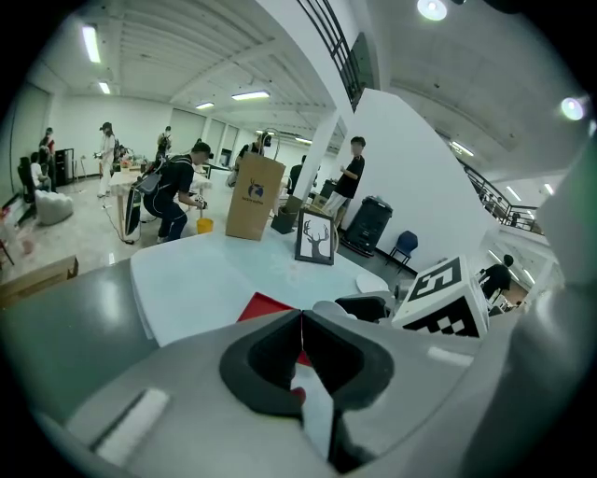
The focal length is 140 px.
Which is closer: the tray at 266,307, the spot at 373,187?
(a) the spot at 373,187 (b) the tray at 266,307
b
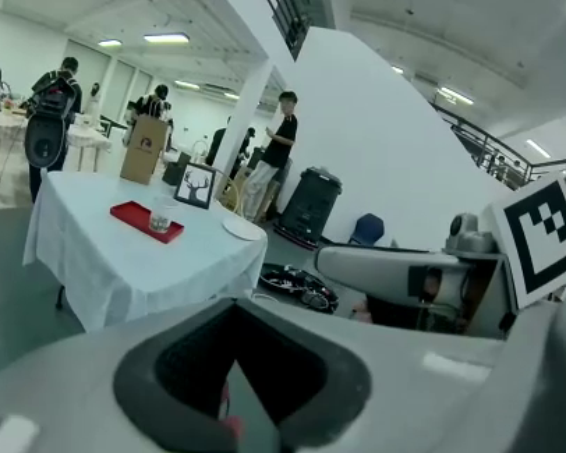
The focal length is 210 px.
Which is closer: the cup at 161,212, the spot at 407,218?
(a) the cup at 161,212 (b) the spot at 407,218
a
